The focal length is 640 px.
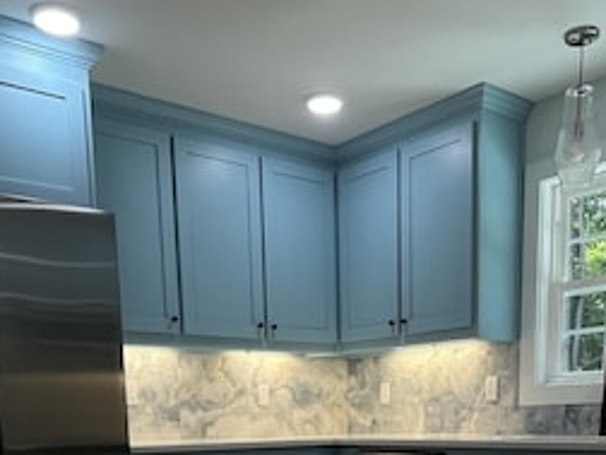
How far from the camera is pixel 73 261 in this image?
260 centimetres

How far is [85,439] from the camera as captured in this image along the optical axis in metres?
2.50

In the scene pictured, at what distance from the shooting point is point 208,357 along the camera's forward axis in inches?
145

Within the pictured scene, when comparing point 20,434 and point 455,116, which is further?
point 455,116

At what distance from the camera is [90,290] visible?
262 cm

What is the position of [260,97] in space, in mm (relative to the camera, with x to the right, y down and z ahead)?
(-161, -606, 3239)

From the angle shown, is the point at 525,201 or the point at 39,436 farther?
the point at 525,201

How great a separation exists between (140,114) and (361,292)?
4.59ft

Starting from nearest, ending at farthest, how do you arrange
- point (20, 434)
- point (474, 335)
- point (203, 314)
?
point (20, 434) → point (474, 335) → point (203, 314)

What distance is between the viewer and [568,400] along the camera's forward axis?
2638 mm

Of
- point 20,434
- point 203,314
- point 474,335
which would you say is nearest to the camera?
point 20,434

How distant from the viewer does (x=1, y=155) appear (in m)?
2.72

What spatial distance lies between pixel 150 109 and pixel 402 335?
5.40 feet

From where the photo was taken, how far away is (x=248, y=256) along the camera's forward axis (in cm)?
354

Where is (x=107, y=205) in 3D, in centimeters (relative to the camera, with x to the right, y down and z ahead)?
(-84, -8, 323)

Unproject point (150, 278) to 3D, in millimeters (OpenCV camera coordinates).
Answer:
(-684, 254, 3288)

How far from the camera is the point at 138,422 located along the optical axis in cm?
343

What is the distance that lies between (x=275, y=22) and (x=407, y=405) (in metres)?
2.11

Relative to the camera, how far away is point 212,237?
3.48 metres

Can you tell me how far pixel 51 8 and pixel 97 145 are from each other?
760mm

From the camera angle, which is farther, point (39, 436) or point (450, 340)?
point (450, 340)

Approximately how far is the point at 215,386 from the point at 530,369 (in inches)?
68.5

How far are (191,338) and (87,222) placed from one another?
0.92 meters
